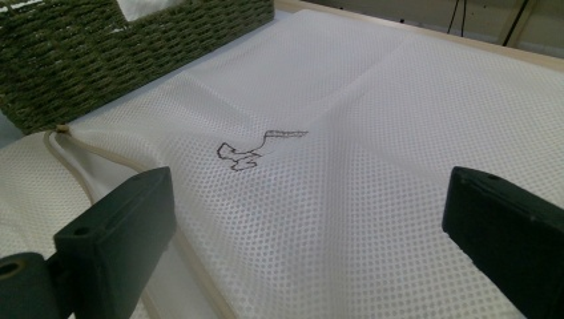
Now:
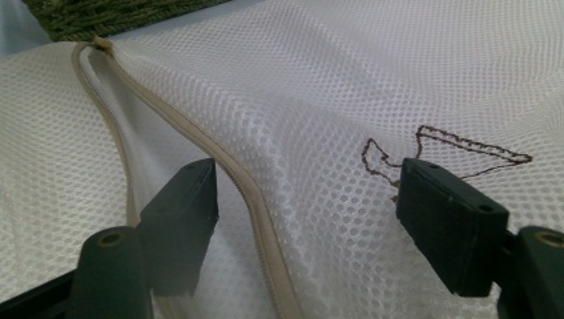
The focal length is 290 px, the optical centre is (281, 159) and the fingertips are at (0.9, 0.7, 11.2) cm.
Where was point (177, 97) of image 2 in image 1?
[112, 145]
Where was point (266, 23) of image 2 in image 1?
[172, 92]
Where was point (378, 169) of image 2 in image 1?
[227, 156]
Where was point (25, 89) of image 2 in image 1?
[14, 167]
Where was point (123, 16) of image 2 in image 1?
[74, 108]
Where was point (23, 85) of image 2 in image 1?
[12, 165]
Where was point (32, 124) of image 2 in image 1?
[23, 186]
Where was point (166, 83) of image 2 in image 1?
[106, 140]
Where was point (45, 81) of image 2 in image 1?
[27, 160]
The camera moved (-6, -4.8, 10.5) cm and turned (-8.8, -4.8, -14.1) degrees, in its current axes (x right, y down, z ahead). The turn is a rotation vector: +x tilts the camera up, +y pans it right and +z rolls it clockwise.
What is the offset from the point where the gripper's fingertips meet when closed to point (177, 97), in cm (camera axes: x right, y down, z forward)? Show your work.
Same point in image 1: (112, 145)
Lens distortion: small
Without the rotation = (112, 145) rotated by (8.8, 4.8, 14.1) degrees = (152, 64)
Parallax in y = 64 − 97 = -33 px
Pixels from centre = 64 − 159 = -95 px
Depth = (focal length × move down − pixels from centre × move ahead) ÷ parallax = (290 × (-4.8) − (-95) × 10.5) ÷ (-33) = (-1392 − (-997.5)) ÷ (-33) = -394.5 ÷ (-33) = 12.0 cm
Right of the camera = (x − centre x) × depth ÷ focal length = (177 − 281) × 12.0 ÷ 290 = -4.3 cm
Down from the camera = (y − centre y) × depth ÷ focal length = (97 − 159) × 12.0 ÷ 290 = -2.6 cm
From the fingertips = (right, down, depth) − fingertips = (-4.3, -2.6, 12.0) − (0.9, 0.7, 11.2) = (-5.2, -3.3, 0.8) cm
Between the fingers? no
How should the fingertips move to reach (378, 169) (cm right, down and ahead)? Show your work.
Same point in image 1: (227, 156)
Lens distortion: small
Without the rotation = (227, 156) rotated by (8.8, 4.8, 14.1) degrees = (259, 102)
Parallax in x = 259 − 378 = -119 px
Pixels from centre = 259 − 281 = -22 px
Depth = (focal length × move right − pixels from centre × move ahead) ÷ parallax = (290 × (-6) − (-22) × 10.5) ÷ (-119) = (-1740 − (-231)) ÷ (-119) = -1509 ÷ (-119) = 12.7 cm
Right of the camera = (x − centre x) × depth ÷ focal length = (378 − 281) × 12.7 ÷ 290 = 4.2 cm
Down from the camera = (y − centre y) × depth ÷ focal length = (169 − 159) × 12.7 ÷ 290 = 0.4 cm
From the fingertips = (right, down, depth) − fingertips = (4.2, 0.4, 12.7) − (0.9, 0.7, 11.2) = (3.3, -0.3, 1.5) cm
Between the fingers? maybe
